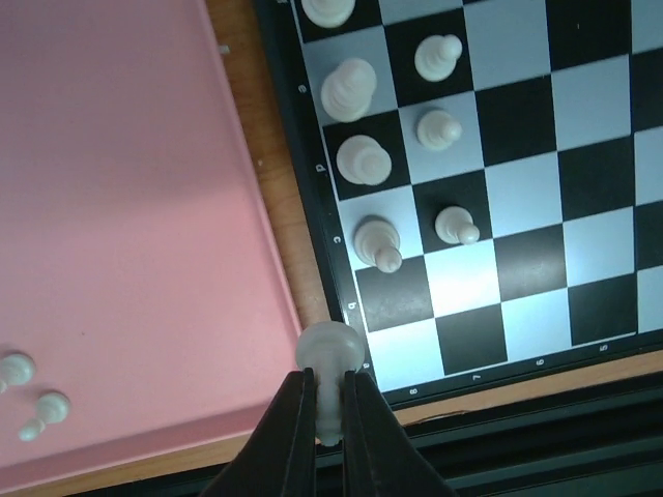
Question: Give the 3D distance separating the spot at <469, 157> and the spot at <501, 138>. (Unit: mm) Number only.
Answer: 15

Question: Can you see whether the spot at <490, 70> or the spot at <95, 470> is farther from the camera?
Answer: spot at <95, 470>

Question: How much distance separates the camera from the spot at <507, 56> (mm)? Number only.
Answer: 159

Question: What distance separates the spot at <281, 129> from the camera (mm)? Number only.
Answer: 179

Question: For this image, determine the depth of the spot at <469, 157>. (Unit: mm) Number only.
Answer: 169

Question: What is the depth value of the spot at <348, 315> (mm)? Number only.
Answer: 186

